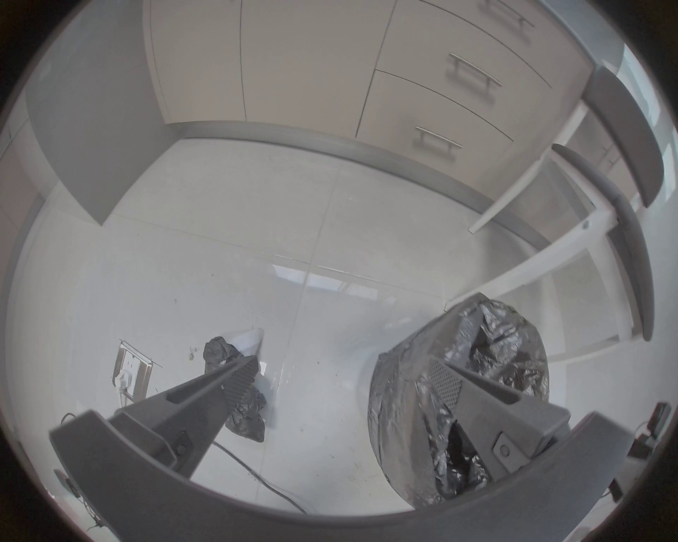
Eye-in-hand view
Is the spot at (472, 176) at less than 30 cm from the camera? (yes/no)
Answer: no
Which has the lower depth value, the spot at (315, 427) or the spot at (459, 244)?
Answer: the spot at (315, 427)
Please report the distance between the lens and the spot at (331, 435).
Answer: 27.6 cm
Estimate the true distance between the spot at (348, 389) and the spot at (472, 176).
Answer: 73.6 cm
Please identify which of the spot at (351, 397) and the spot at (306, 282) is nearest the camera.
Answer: the spot at (351, 397)
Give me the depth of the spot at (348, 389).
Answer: 32.1 cm
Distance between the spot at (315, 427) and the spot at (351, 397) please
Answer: 9.2 cm
